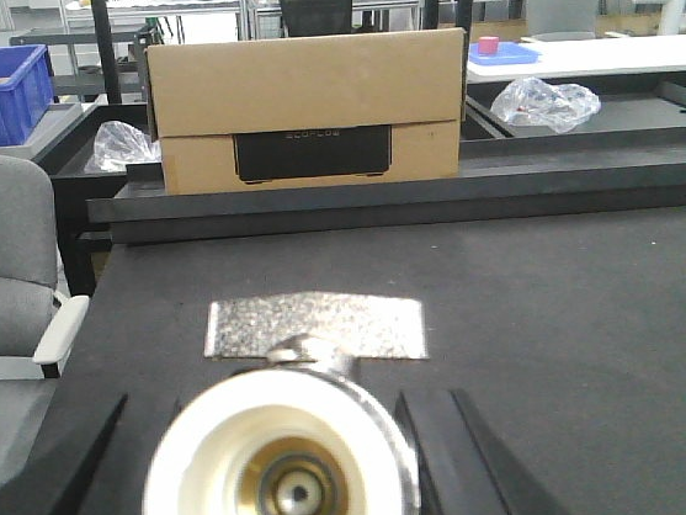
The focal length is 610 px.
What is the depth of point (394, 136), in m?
0.923
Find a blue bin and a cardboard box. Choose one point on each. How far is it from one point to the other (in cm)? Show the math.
Blue bin: at (0, 113), depth ≈ 139.9 cm
Cardboard box: at (345, 110), depth ≈ 89.9 cm
Gap across the image ≈ 74.5 cm
Depth gap = 139.9 - 89.9 = 50.0 cm
Total distance = sqrt(gap across the image^2 + depth gap^2) = sqrt(74.5^2 + 50.0^2) = 89.7 cm
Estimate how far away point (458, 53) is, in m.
0.885
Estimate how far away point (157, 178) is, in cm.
114.2
